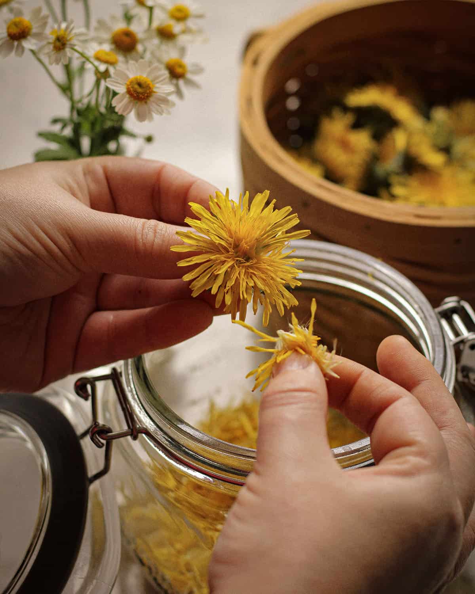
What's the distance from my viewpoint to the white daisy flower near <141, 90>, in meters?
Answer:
That's 0.311 meters.
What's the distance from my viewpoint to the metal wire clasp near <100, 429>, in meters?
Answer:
That's 0.296 meters.
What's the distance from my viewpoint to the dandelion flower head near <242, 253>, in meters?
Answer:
That's 0.269 meters.
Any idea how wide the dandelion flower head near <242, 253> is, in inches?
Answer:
1.6 inches or so.
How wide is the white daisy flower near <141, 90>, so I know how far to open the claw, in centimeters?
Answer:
Somewhere near 2.6 centimeters.
